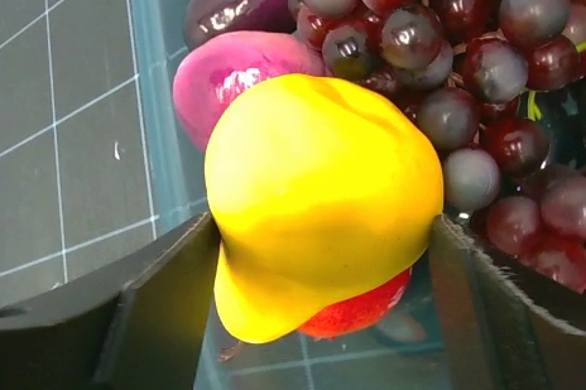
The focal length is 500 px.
Moving the red fruit located at (x=360, y=312) over to the purple vegetable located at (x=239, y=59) requires a horizontal shift in the frame to the left.
toward the purple vegetable, the camera-relative depth direction for the yellow fruit located at (x=323, y=181): farther
Pushing the yellow fruit located at (x=323, y=181) to the red fruit located at (x=360, y=312) moves it, in depth from the camera, farther
